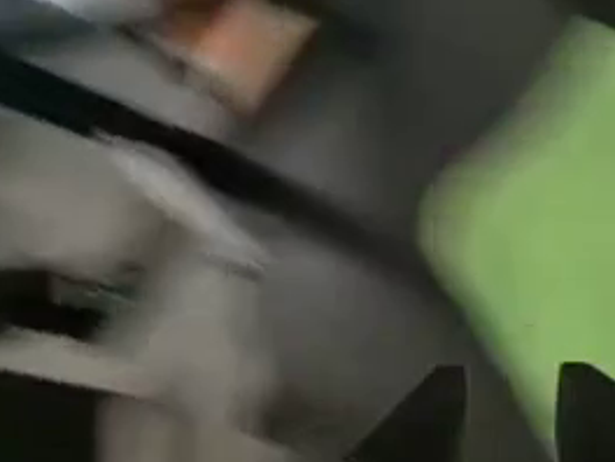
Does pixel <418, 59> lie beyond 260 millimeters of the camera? yes
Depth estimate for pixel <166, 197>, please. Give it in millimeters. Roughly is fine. 714 millimeters
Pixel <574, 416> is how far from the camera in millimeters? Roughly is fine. 88 millimeters
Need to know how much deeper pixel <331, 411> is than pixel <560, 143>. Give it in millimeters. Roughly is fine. 95 millimeters
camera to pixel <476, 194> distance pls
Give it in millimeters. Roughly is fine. 440 millimeters
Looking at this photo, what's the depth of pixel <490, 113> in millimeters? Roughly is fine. 456 millimeters
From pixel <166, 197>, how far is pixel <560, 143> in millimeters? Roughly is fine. 411 millimeters
